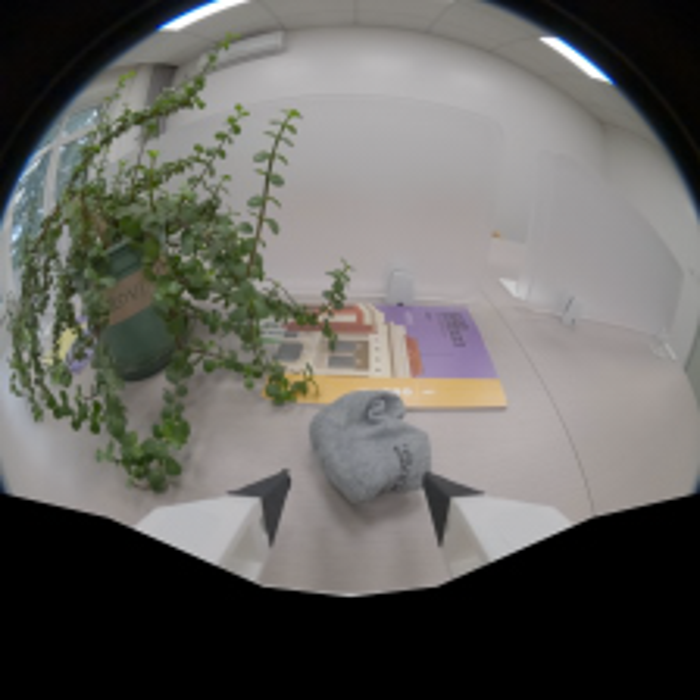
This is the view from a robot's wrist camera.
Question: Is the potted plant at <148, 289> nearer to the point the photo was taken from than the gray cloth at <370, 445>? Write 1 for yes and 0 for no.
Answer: 0

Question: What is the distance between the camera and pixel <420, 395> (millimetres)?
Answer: That's 265 mm.

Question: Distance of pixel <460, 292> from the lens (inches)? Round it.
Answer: The camera is 16 in from pixel <460, 292>.

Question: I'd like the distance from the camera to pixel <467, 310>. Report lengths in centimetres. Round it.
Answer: That's 39 cm.

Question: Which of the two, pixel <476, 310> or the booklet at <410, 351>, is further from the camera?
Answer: I'd go with pixel <476, 310>.

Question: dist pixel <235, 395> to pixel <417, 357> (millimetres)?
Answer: Around 204 mm, point to point.

